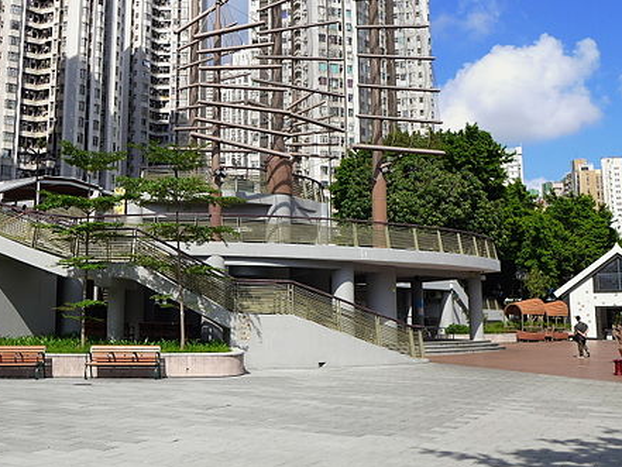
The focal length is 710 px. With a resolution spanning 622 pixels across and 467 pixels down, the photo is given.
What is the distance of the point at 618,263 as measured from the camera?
5206cm

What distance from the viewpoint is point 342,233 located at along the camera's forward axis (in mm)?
26773

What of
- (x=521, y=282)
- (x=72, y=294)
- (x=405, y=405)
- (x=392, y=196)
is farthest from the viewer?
(x=521, y=282)

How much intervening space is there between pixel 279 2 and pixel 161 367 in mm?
22451

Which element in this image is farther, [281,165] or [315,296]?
[281,165]

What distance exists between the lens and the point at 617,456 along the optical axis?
9.66 m

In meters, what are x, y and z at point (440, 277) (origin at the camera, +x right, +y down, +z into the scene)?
(6.01, 2.00, 34.01)

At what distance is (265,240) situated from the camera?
25.5 metres

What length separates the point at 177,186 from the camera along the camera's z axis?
21970 mm

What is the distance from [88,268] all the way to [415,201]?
96.2ft

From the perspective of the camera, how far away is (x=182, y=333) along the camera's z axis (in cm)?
2042

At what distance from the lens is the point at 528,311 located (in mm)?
48670

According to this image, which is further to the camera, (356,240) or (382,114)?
(382,114)

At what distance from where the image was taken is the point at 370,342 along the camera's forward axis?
2448cm

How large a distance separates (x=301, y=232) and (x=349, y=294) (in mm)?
3195

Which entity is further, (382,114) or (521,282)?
(521,282)

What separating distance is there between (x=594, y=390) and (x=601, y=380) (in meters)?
2.74

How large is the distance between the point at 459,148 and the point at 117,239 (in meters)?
34.8

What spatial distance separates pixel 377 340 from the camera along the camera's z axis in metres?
24.8

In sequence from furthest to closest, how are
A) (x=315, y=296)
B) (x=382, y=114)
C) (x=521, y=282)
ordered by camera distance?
(x=521, y=282), (x=382, y=114), (x=315, y=296)

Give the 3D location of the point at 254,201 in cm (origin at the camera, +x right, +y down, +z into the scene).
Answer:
(-285, -164, 3548)

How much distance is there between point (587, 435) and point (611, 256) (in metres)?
44.2

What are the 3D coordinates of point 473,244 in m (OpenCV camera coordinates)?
(6.83, 0.44, 30.89)
